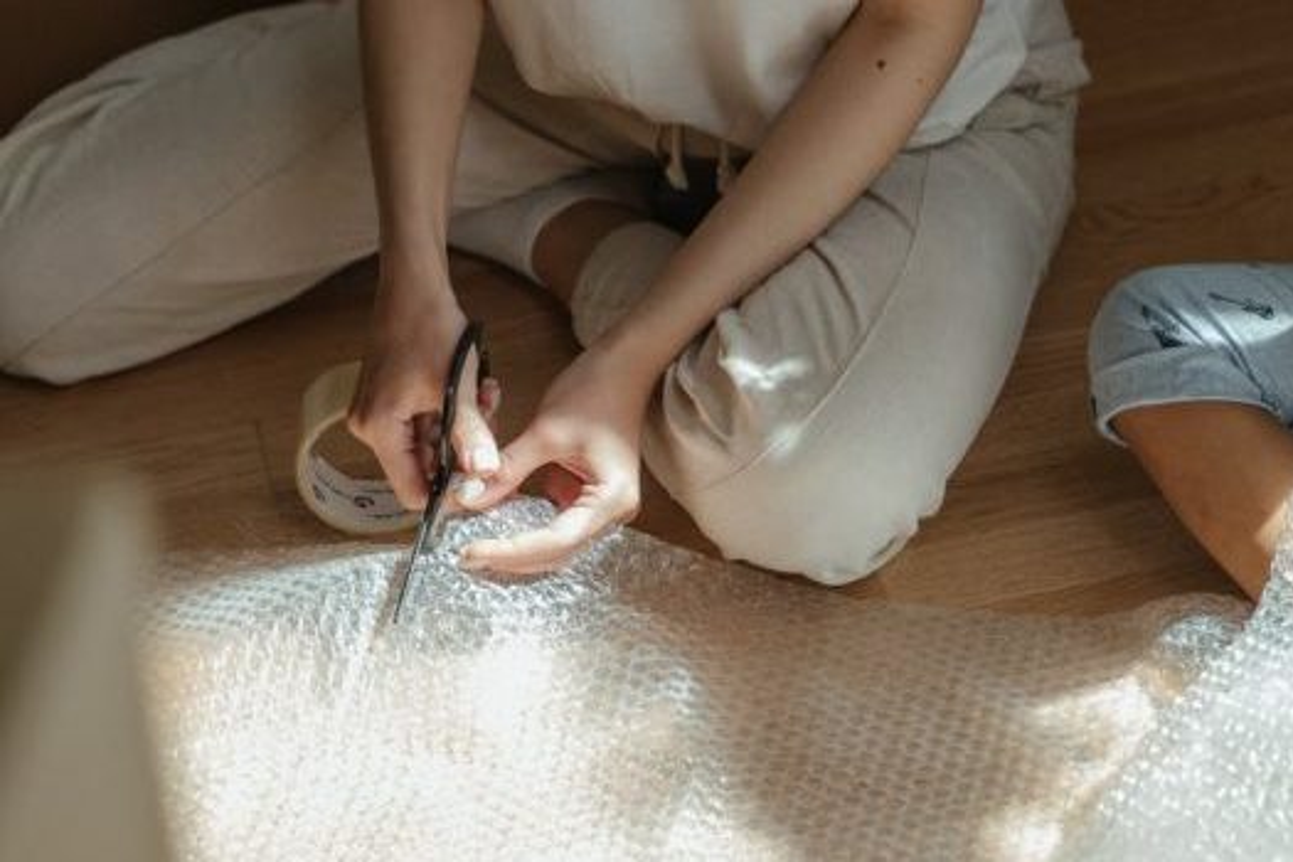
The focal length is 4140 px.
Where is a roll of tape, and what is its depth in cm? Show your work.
Position in the image: (328, 479)
Edges: (314, 380), (363, 530)
Size in the image = √((363 − 314)² + (530 − 380)²) = 158 px
Real size ≈ 9.8 cm
Distance from the camera = focal length × real size / size in the image = 4140 × 9.8 / 158 = 256.8 cm
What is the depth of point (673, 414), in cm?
249.9
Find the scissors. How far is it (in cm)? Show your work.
Position in the image: (439, 466)
Edges: (392, 624), (479, 323)
Size in the image = √((479 − 392)² + (624 − 323)²) = 313 px
Real size ≈ 18.4 cm
Distance from the camera = focal length × real size / size in the image = 4140 × 18.4 / 313 = 243.4 cm
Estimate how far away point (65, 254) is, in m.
2.708
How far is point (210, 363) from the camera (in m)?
2.759
